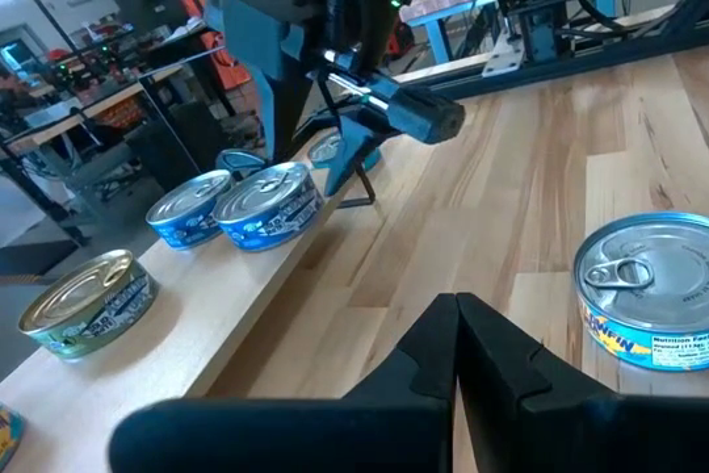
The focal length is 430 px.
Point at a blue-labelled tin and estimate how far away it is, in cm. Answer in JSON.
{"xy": [267, 210], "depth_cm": 32.5}
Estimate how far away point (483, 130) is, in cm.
48.4
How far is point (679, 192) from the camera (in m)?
0.30
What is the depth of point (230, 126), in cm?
397.9
